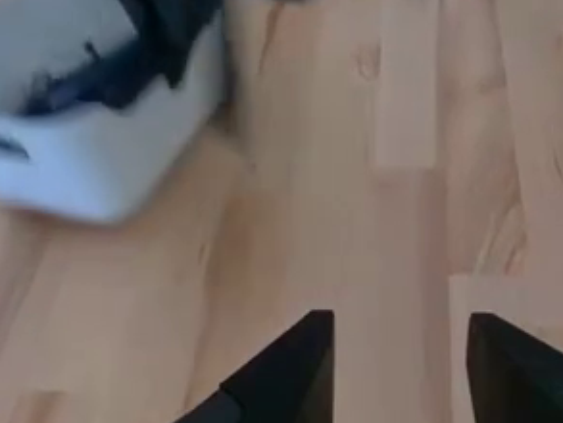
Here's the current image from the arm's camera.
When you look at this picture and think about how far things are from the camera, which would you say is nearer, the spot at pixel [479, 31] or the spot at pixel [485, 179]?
the spot at pixel [485, 179]

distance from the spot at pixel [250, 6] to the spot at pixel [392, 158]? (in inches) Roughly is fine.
9 in

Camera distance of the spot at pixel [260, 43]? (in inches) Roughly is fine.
20 in

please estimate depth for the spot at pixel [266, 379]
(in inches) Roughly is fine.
3 in

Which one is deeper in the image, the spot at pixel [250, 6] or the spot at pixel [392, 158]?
the spot at pixel [250, 6]

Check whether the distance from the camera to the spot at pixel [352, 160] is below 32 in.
yes

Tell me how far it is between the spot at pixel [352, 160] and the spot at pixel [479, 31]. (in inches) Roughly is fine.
7 in

